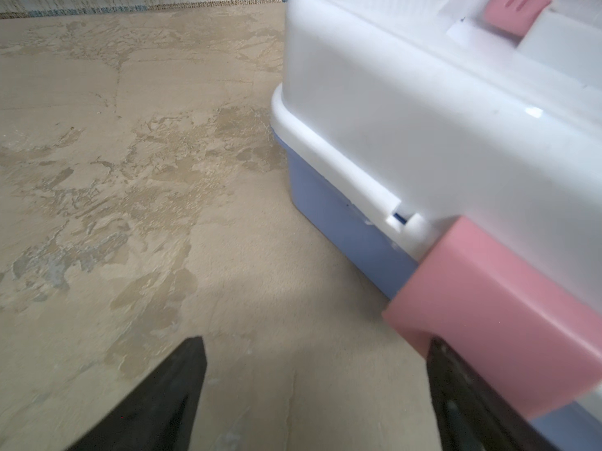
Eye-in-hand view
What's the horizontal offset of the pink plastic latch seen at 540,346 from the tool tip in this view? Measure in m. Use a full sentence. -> Compared with the fingertips, the pink plastic latch seen at 540,346 sits off to the side by 0.058 meters right.
